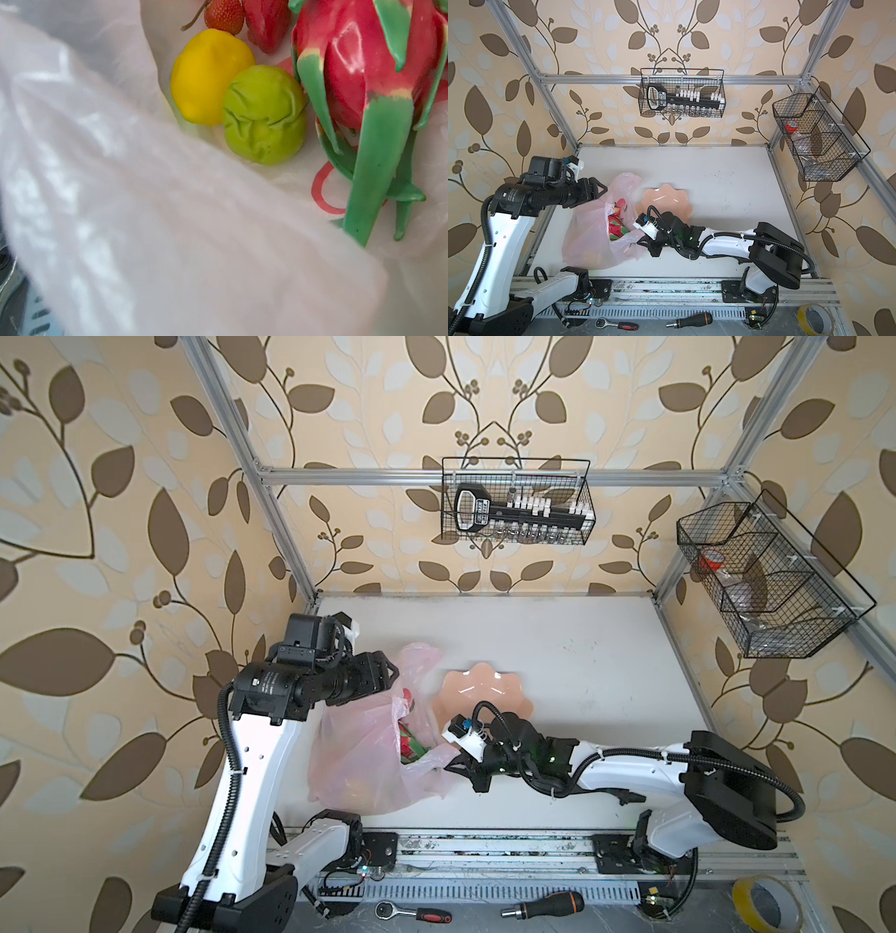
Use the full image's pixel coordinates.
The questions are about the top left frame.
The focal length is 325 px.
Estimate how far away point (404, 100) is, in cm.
17.2
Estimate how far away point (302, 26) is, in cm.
20.4
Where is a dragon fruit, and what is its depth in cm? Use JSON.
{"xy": [362, 42], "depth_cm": 17.4}
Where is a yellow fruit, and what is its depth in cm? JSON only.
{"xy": [209, 75], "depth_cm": 24.7}
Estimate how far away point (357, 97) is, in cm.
18.0
